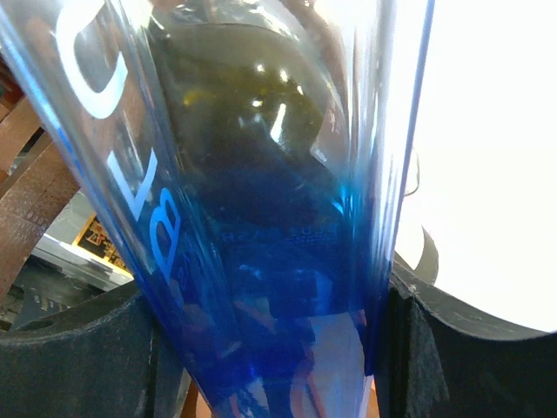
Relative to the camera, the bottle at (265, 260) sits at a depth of 3.2 inches.
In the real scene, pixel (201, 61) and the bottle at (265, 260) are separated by 1.6 inches, point to point.
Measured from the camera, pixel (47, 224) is 4.9 inches away.
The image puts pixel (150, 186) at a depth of 3.0 inches.
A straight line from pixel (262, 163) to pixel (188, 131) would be 0.6 inches long.
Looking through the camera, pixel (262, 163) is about 2.8 inches away.
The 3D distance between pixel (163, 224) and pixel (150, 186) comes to 0.3 inches.
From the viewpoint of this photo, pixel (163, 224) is 3.1 inches away.
